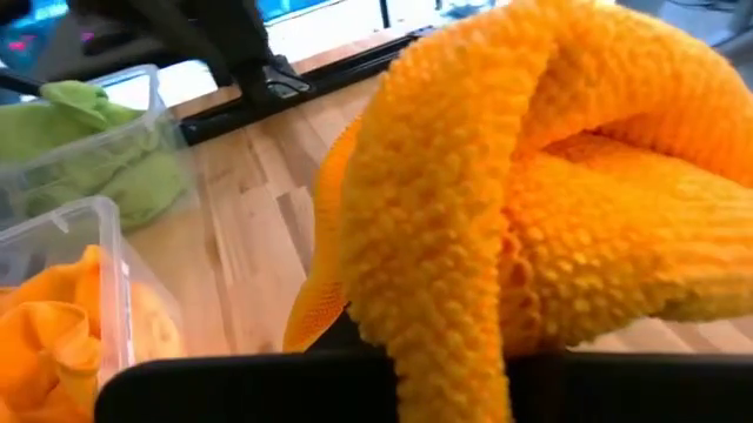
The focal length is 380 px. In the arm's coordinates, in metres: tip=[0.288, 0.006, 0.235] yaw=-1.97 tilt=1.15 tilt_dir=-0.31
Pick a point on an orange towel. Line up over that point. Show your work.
Orange towel: at (517, 212)
Going straight down, the gripper lands at: (419, 277)
Gap right in the image: about 0.020 m
Gap up in the image: about -0.019 m (as if seen from straight overhead; perspective puts the point's pixel above the landing spot)
Image right, in the arm's axes = (cos(yaw), sin(yaw)) = (cos(-1.97), sin(-1.97)) = (-0.389, -0.921)
Image up, in the arm's axes = (-sin(yaw), cos(yaw)) = (0.921, -0.389)
Move = gap right * image right + gap up * image up = 0.020 * (-0.389, -0.921) + (-0.019) * (0.921, -0.389) = (-0.025, -0.011) m
Target = tip + move = (0.288, 0.006) + (-0.025, -0.011) = (0.263, -0.005) m
Length of the move = sqrt((-0.025)^2 + (-0.011)^2) = 0.027 m
Lined up already (within 0.02 m)? 0.027 >= 0.02, so no
